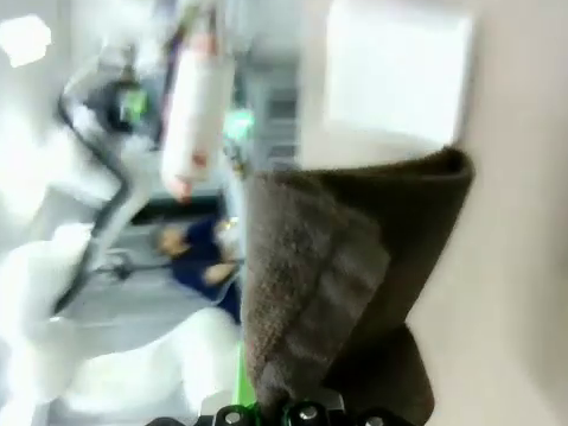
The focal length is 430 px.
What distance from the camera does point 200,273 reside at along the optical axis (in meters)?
2.652

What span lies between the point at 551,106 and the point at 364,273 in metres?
0.212

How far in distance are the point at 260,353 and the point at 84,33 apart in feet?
18.734

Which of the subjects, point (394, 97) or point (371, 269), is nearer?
point (371, 269)

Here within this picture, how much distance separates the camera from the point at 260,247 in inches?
4.65

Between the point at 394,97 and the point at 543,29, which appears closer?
the point at 543,29

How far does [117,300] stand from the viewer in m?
4.360

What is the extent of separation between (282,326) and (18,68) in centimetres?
433.6

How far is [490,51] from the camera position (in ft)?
0.925

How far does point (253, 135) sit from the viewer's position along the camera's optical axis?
2152 mm

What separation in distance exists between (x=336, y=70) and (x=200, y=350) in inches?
21.76

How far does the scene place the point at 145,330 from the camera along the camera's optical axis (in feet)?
13.339

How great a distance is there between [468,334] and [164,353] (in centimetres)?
58.8

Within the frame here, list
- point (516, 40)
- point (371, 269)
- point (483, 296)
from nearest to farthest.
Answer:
point (371, 269) < point (516, 40) < point (483, 296)

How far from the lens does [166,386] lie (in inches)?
28.44

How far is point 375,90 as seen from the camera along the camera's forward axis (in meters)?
0.354

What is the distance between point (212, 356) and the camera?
27.94 inches

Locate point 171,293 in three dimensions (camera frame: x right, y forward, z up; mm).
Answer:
(-1219, 4524, -871)

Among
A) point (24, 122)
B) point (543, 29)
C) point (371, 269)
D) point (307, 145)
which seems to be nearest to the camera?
point (371, 269)

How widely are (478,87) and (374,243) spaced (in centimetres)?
25.9

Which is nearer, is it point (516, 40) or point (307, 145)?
point (516, 40)

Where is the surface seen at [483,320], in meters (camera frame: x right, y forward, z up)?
(0.164, 0.321, -0.086)

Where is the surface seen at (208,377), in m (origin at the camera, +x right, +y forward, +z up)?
(-0.124, 0.675, -0.274)
